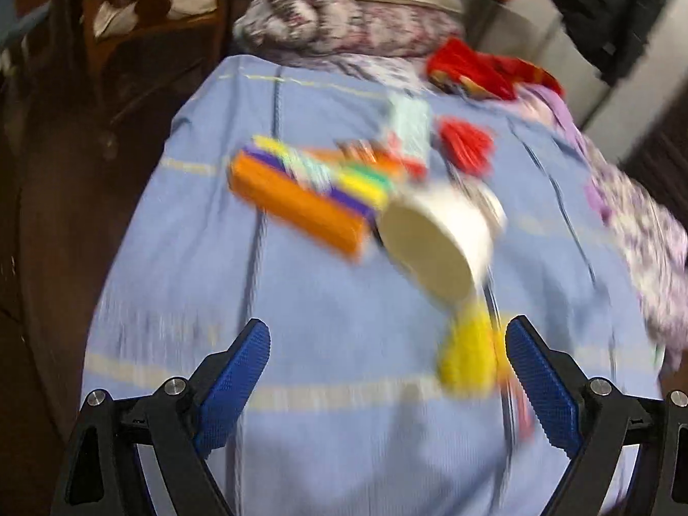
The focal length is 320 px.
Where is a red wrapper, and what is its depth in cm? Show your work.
Position in the image: (466, 146)
Endpoints: (438, 138), (491, 155)
Size in pixels = √((491 − 438)² + (155 − 138)²) = 56 px
Actual size ≈ 5.3 cm
Distance = focal length × actual size ÷ size in pixels = 320 × 5.3 ÷ 56 = 30.3 cm
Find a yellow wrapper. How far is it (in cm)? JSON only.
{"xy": [466, 357], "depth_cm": 15.9}
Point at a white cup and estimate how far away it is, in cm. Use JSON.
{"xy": [439, 240], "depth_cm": 18.4}
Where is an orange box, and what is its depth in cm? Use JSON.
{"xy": [295, 204], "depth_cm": 18.5}
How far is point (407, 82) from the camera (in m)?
0.74
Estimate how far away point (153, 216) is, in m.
0.17
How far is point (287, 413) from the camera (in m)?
0.14
